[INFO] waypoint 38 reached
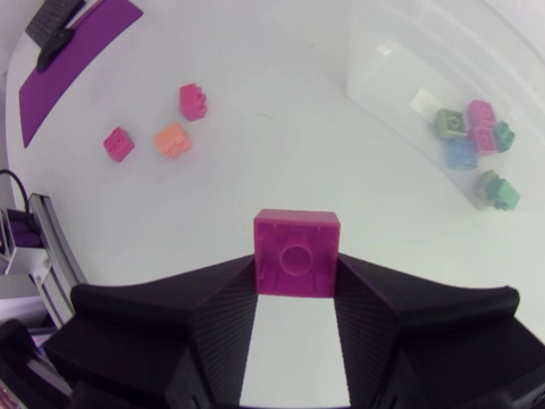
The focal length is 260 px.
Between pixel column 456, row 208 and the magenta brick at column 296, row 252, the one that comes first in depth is the magenta brick at column 296, row 252.
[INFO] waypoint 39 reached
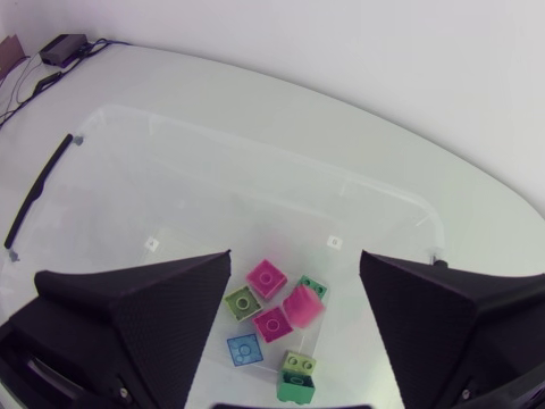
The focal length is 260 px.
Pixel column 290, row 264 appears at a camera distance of 12.0 inches.
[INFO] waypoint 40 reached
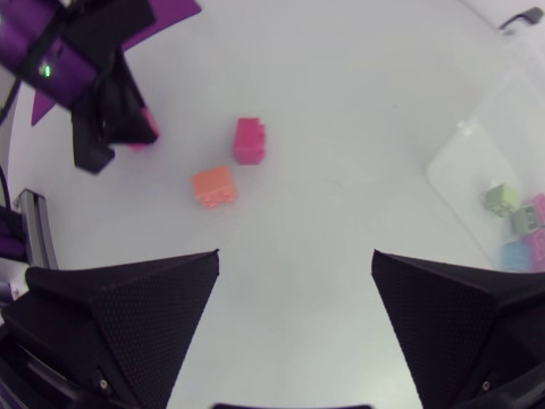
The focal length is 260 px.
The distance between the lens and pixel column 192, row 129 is 9.9 inches.
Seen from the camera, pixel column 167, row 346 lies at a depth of 2.6 inches.
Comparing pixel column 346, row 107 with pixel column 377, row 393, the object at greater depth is pixel column 346, row 107.
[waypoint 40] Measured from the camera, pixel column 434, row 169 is 9.0 inches away.
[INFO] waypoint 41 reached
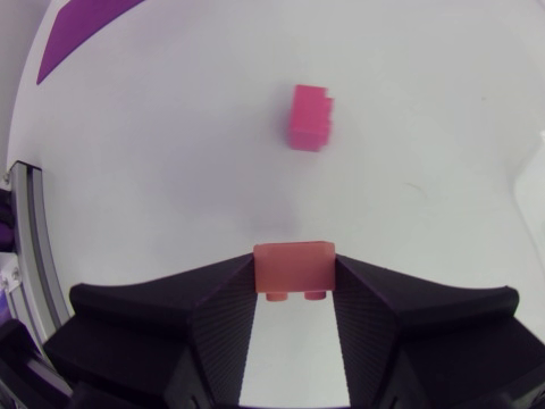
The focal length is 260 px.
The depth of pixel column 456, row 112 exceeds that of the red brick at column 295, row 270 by 2.4 inches.
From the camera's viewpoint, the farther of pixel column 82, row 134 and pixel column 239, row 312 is pixel column 82, row 134.
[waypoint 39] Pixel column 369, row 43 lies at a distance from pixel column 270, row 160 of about 12.7 inches.
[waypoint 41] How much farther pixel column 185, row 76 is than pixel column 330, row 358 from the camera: 1.8 inches.
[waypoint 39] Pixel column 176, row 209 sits 13.0 inches from the camera.
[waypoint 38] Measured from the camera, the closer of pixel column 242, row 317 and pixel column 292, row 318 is pixel column 242, row 317.
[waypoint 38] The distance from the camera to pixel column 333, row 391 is 8.9 inches.
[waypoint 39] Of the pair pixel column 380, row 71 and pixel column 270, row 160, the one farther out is pixel column 380, row 71.
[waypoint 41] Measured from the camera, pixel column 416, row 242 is 5.9 inches away.
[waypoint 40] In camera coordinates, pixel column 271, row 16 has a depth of 11.8 inches.
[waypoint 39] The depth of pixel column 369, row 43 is 13.1 inches.
